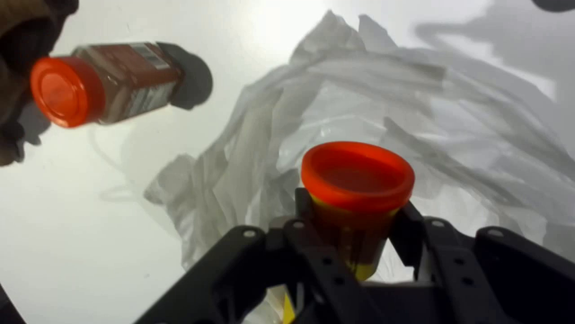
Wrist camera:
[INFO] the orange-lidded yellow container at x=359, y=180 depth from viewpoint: 0.164 metres.
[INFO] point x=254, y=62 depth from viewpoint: 0.273 metres.
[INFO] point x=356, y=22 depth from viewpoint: 0.242 metres.
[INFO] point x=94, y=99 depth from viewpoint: 0.207 metres.
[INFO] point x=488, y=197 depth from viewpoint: 0.253 metres.
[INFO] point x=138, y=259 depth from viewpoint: 0.405 metres.
